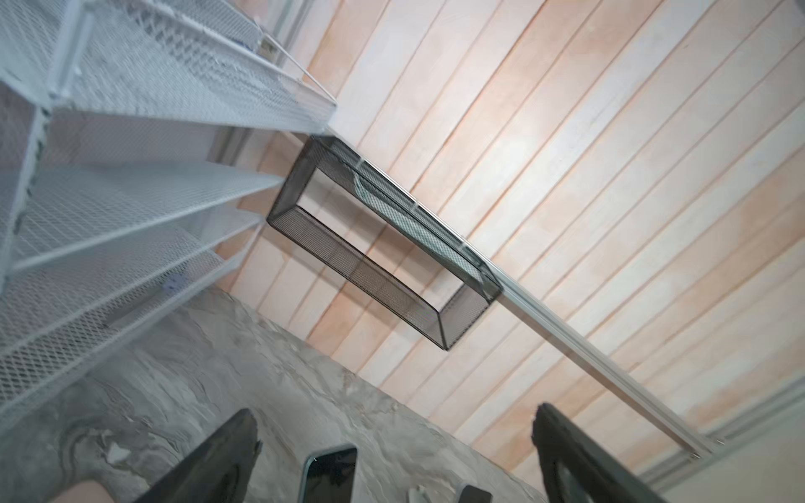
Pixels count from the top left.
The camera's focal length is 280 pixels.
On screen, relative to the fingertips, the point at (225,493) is lower.
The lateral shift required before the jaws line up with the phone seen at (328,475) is 0.071 metres left.
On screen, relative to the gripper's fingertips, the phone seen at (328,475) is lower.
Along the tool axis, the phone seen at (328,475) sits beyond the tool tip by 0.119 metres.
